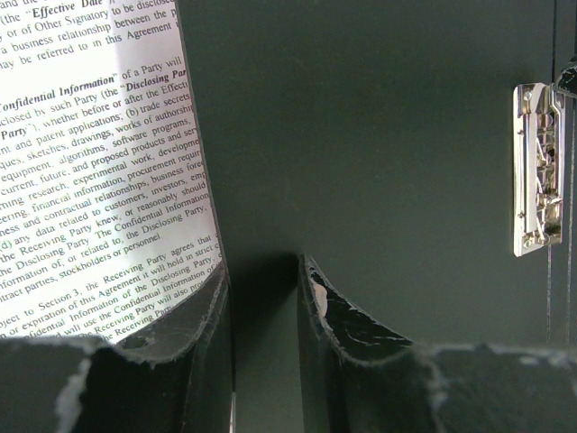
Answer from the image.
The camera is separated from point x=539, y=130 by 0.228 meters.
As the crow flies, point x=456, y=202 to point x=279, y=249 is 0.105 meters.
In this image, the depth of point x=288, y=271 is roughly 0.158 meters.
